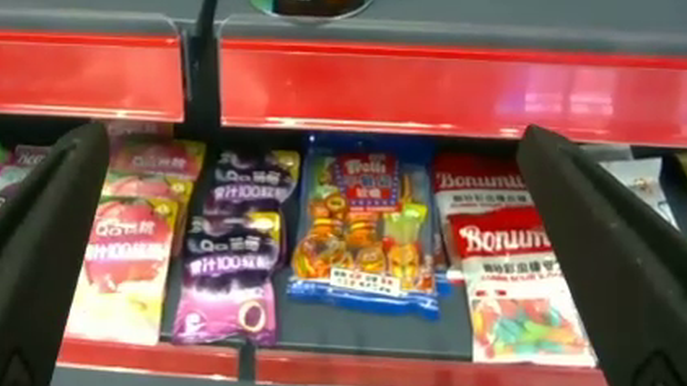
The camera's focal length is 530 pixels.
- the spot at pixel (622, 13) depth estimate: 0.256 meters
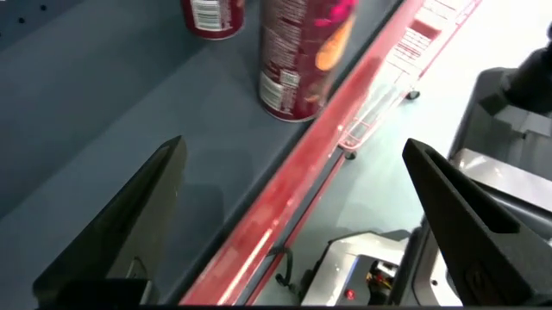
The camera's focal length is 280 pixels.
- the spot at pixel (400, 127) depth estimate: 1.391 meters
